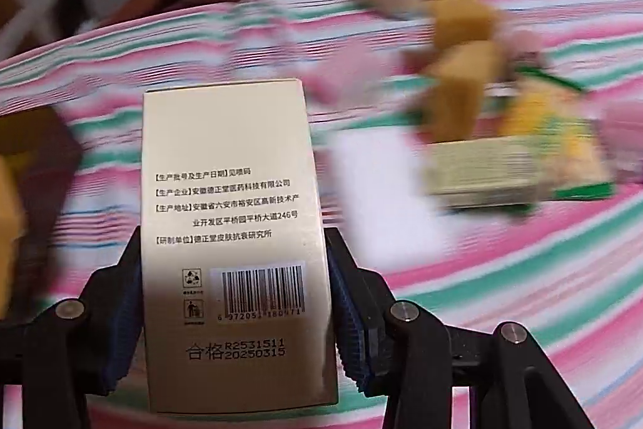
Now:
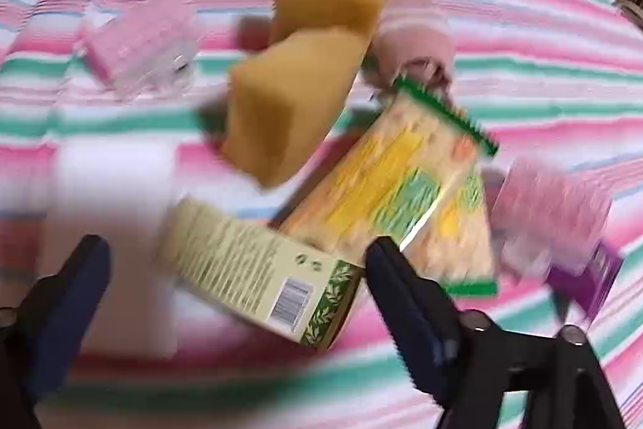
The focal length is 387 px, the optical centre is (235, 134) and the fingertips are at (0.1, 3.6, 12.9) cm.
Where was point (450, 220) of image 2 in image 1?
[573, 148]
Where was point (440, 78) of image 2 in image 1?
[539, 66]
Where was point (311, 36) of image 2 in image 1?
[465, 47]
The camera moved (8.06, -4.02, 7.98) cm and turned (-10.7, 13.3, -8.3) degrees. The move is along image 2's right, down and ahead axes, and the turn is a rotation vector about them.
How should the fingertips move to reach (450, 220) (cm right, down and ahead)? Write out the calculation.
Match in image 1: (573, 148)
Lens distortion: too large to triangulate
Estimated depth: about 15.5 cm
Right of the camera: about 9.9 cm
Down from the camera: about 4.0 cm
Offset = (right, down, depth) - fingertips = (9.9, 4.0, 15.5) - (0.1, 3.6, 12.9) = (9.8, 0.4, 2.6) cm
Between the fingers? no
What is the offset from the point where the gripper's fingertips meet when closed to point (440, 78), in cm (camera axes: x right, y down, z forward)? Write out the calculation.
Match in image 1: (539, 66)
Lens distortion: large, but it mostly cancels out here
With the camera's turn undone = (539, 66) rotated by (10.7, -13.3, 8.3) degrees = (433, 38)
Parallax in y = 38 - 78 = -40 px
Pixels from centre = 38 - 134 = -96 px
Depth = (focal length * move down - pixels from centre * move ahead) / parallax = (387 * (-4.02) - (-96) * 7.98) / (-40) = (-1555.74 - (-766.08)) / (-40) = -789.66 / (-40) = 19.7 cm
Right of the camera: about 11.8 cm
Down from the camera: about -3.2 cm
Offset = (right, down, depth) - fingertips = (11.8, -3.2, 19.7) - (0.1, 3.6, 12.9) = (11.7, -6.8, 6.8) cm
Between the fingers? no
